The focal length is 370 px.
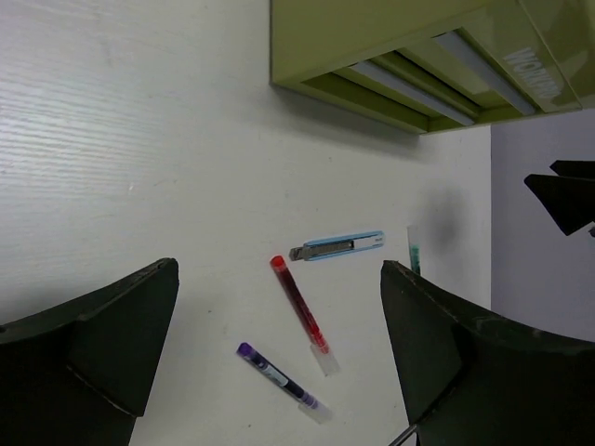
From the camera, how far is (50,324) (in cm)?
8.0

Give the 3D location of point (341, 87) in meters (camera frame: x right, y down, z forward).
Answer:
(0.047, -0.128, 0.336)

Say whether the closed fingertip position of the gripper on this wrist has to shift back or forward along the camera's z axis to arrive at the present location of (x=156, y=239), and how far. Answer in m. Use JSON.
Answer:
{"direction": "forward", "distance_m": 0.083}

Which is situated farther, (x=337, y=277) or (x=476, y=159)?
(x=476, y=159)

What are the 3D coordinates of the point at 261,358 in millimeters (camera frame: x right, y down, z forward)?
(-23, 103, 286)

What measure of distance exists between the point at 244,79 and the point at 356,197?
0.565 feet

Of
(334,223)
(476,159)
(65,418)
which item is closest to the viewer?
(65,418)

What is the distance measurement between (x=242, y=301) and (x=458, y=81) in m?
0.28

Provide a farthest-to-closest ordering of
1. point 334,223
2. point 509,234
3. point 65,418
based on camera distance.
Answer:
1. point 509,234
2. point 334,223
3. point 65,418

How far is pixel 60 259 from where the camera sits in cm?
19.4

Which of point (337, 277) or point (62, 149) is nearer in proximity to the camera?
point (62, 149)

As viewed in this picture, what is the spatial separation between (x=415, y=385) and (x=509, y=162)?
0.78 metres

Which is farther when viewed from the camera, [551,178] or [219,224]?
[551,178]

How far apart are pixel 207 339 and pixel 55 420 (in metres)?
0.19

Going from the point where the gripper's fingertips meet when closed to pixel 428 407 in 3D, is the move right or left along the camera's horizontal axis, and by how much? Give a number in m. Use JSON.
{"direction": "right", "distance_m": 0.042}

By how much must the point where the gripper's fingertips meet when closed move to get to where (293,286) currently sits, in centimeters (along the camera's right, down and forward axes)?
(0.8, 3.5, 16.3)

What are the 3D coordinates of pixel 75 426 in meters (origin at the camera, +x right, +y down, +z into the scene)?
(-0.049, 0.046, 0.083)

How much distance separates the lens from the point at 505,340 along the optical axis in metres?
0.07

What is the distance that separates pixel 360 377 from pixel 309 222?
0.19 m

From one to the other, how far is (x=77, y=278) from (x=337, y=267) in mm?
234

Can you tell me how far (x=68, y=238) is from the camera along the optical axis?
19.6 centimetres

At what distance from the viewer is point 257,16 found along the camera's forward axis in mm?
287

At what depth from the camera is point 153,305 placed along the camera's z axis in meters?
0.12

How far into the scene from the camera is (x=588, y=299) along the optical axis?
2.174ft

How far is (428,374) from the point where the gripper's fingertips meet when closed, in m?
0.07

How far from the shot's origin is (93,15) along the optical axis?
0.20 m

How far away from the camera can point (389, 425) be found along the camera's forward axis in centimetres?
44.8
